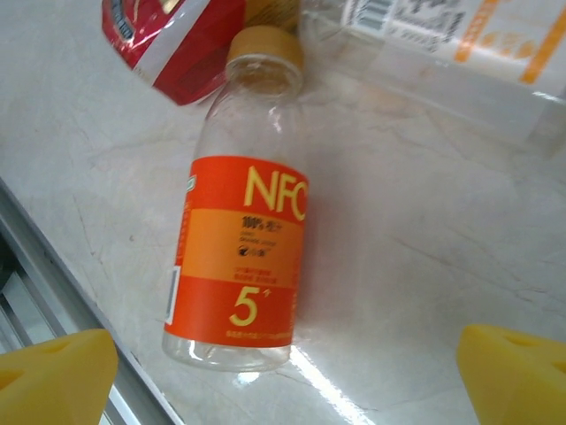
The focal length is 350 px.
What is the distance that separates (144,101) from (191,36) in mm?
93

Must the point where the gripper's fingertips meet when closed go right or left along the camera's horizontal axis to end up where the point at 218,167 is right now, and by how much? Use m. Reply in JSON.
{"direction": "left", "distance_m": 0.026}

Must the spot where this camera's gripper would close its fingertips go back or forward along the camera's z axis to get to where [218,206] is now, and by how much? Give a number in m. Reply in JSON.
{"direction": "forward", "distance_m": 0.047}

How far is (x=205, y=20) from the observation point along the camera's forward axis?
171 mm

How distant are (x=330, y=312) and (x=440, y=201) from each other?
76mm

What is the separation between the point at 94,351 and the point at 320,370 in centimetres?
11.9

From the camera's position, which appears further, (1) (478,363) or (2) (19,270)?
(2) (19,270)

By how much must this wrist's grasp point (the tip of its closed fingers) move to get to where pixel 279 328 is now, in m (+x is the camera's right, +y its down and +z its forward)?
(-0.001, 0.012, 0.048)

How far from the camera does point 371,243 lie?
0.568ft

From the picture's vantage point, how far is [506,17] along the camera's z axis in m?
0.112

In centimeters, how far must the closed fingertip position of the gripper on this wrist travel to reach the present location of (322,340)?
8.9

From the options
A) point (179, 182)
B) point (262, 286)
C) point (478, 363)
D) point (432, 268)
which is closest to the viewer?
point (478, 363)

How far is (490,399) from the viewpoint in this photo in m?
0.080

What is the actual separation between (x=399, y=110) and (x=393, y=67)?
0.036 m

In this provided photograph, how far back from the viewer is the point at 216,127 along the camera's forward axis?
0.154 meters

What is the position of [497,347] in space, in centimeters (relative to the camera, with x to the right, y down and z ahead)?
(4.9, 3.0, 7.6)

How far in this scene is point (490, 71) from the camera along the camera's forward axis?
11.8 centimetres

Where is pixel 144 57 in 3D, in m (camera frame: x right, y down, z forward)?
(-0.069, -0.081, 0.178)

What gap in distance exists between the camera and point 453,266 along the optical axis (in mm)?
157

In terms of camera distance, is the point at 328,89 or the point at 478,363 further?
the point at 328,89

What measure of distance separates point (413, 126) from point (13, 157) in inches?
12.91

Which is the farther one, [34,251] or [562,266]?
[34,251]

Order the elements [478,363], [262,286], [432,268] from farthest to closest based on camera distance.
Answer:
[432,268], [262,286], [478,363]

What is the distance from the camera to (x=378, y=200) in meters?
0.175

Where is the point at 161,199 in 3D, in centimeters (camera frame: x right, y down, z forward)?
(-7.8, -0.9, 22.9)

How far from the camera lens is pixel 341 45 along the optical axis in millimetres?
150

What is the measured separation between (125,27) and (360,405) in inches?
8.55
